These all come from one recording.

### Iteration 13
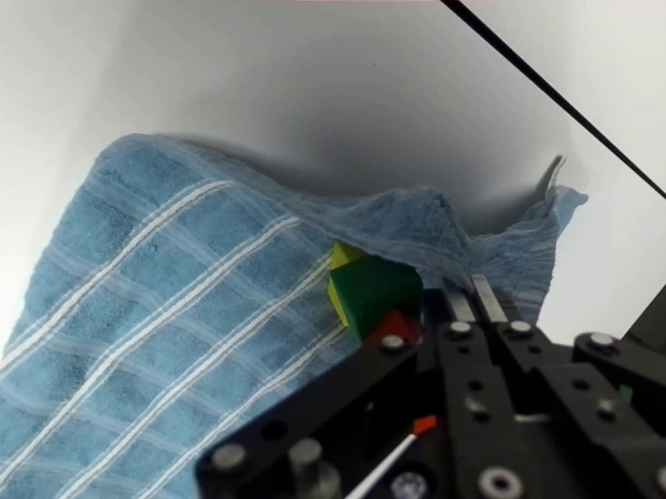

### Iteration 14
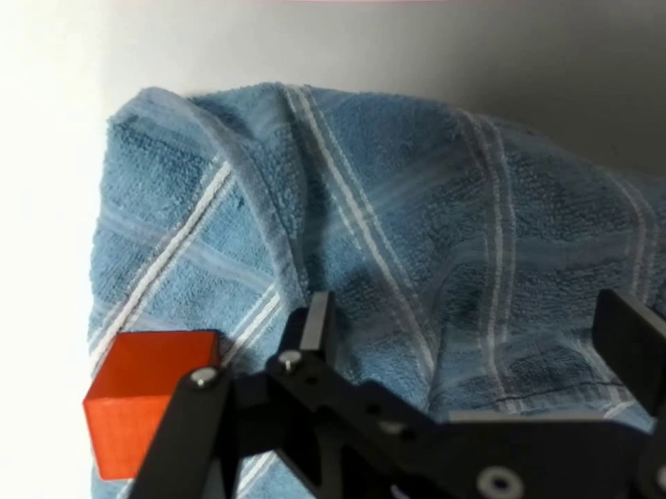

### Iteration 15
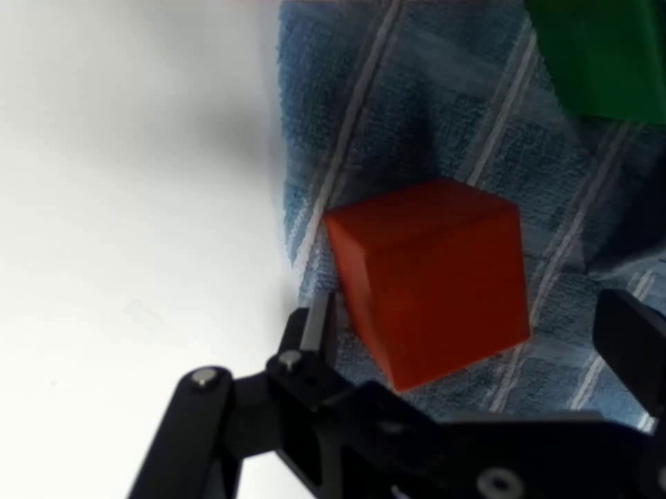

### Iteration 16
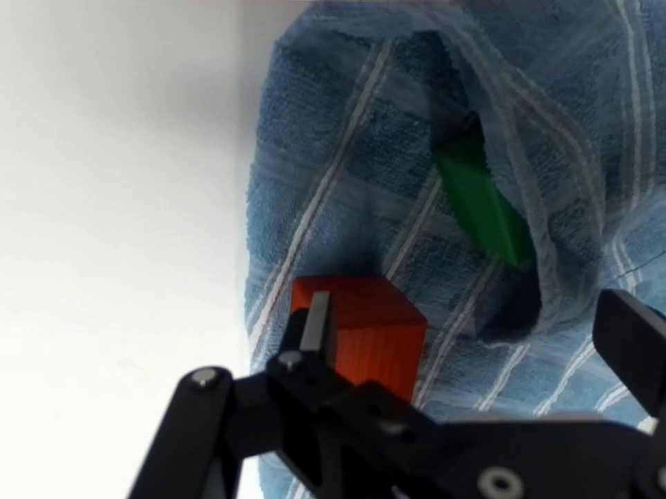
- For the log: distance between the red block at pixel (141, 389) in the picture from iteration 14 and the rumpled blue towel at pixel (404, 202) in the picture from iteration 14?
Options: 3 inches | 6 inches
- 6 inches
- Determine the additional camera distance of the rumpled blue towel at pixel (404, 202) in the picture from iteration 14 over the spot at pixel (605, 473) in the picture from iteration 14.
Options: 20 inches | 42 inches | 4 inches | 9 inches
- 4 inches
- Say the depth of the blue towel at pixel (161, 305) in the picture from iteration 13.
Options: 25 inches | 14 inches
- 14 inches
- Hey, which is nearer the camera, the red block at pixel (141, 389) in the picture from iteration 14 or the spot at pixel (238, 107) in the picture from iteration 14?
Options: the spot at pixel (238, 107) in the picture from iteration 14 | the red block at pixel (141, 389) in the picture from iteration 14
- the spot at pixel (238, 107) in the picture from iteration 14
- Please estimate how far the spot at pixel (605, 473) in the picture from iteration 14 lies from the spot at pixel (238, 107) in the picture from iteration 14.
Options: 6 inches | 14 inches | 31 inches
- 6 inches
